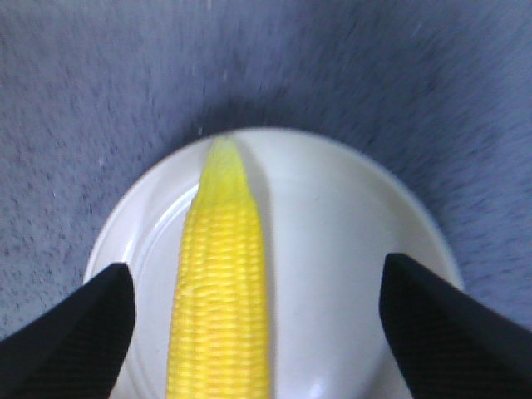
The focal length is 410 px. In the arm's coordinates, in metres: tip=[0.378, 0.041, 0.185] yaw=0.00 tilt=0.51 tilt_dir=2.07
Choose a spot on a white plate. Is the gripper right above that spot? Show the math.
White plate: pixel (337, 212)
Spot straight below the gripper: (302, 250)
Gap right in the picture ~ 0.019 m
Gap up in the picture ~ 0.021 m
Picture right, in the arm's axes = (cos(yaw), sin(yaw)) = (cos(0.00), sin(0.00)) = (1.000, 0.000)
Picture up, in the arm's axes = (-sin(yaw), cos(yaw)) = (0.000, 1.000)
Move = gap right * picture right + gap up * picture up = 0.019 * (1.000, 0.000) + 0.021 * (0.000, 1.000) = (0.019, 0.021) m
Target = tip + move = (0.378, 0.041) + (0.019, 0.021) = (0.397, 0.062) m
Distance to move = sqrt(0.019**2 + 0.021**2) = 0.028 m
Lined up (within 0.02 m)? 0.028 >= 0.02, so no
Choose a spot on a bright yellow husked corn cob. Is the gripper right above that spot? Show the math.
Bright yellow husked corn cob: pixel (219, 359)
Spot straight below the gripper: (302, 250)
Gap right in the picture ~ -0.031 m
Gap up in the picture ~ -0.044 m
Picture right, in the arm's axes = (cos(yaw), sin(yaw)) = (cos(0.00), sin(0.00)) = (1.000, 0.000)
Picture up, in the arm's axes = (-sin(yaw), cos(yaw)) = (0.000, 1.000)
Move = gap right * picture right + gap up * picture up = -0.031 * (1.000, 0.000) + (-0.044) * (0.000, 1.000) = (-0.031, -0.044) m
Target = tip + move = (0.378, 0.041) + (-0.031, -0.044) = (0.347, -0.003) m
Distance to move = sqrt((-0.031)**2 + (-0.044)**2) = 0.054 m
Lined up (within 0.02 m)? 0.054 >= 0.02, so no
